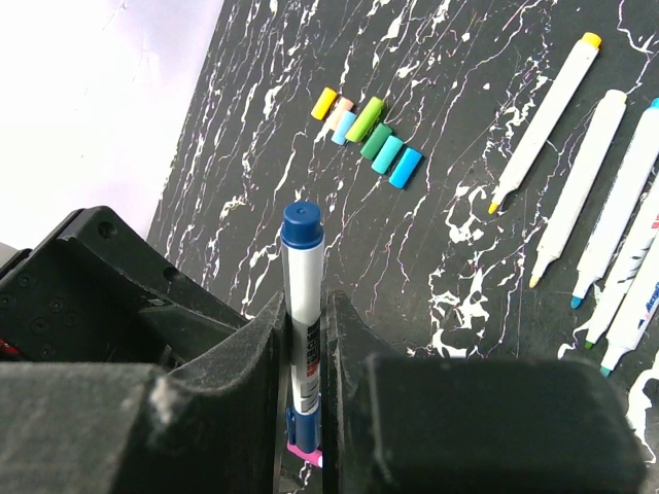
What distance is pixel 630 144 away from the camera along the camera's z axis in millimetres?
204

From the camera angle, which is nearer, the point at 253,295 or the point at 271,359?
the point at 271,359

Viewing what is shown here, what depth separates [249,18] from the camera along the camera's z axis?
56.6 centimetres

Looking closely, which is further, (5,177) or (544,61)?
(5,177)

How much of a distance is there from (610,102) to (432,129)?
117 mm

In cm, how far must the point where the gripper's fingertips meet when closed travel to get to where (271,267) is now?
28.8

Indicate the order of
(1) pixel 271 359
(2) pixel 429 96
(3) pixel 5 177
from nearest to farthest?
1. (1) pixel 271 359
2. (2) pixel 429 96
3. (3) pixel 5 177

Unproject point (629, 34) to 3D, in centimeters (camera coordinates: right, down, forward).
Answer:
(16.3, -11.8, 21.8)

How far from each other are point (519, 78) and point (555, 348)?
170 mm

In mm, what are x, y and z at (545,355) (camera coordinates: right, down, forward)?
(120, 58, 224)

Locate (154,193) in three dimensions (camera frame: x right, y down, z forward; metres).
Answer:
(-0.321, -0.104, 0.740)

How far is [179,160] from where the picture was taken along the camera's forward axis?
2.219 ft

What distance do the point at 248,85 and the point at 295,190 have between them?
20.5 centimetres

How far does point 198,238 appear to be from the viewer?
22.66 inches

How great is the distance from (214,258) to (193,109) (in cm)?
29.1

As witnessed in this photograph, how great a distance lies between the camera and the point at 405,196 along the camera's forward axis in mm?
315

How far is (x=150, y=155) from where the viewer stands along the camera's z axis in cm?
70.7

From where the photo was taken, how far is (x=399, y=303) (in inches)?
11.94

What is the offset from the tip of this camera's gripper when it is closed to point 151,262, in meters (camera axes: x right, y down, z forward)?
(-0.068, -0.012, 0.024)

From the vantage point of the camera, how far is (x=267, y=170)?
467 millimetres

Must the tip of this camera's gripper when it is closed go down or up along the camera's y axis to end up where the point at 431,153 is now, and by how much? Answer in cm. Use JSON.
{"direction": "up", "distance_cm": 8.9}

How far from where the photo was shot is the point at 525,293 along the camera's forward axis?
0.237m

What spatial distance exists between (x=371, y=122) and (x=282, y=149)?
0.137 m

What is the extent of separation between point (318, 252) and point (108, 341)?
11.9 cm

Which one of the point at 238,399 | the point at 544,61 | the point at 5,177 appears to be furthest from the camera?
the point at 5,177

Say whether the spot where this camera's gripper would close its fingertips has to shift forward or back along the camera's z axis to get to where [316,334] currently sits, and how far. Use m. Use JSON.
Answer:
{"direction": "back", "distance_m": 0.020}

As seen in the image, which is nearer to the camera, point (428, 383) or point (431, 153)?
point (428, 383)
